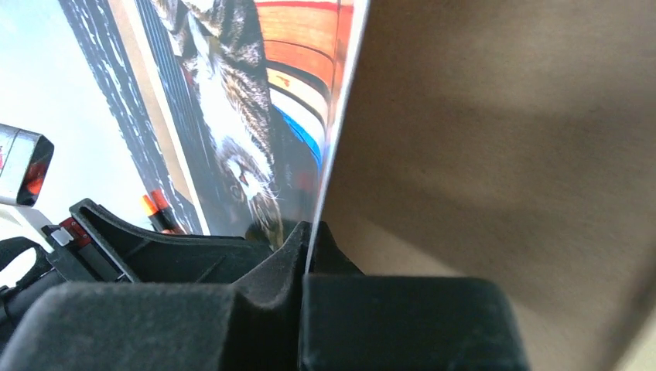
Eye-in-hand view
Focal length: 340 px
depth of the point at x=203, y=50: 0.20 meters
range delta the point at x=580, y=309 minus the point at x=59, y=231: -0.08 meters
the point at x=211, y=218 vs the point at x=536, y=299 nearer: The point at x=536, y=299
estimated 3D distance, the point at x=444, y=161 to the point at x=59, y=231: 0.21 meters
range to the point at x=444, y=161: 0.12 meters
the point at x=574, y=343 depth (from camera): 0.11 meters
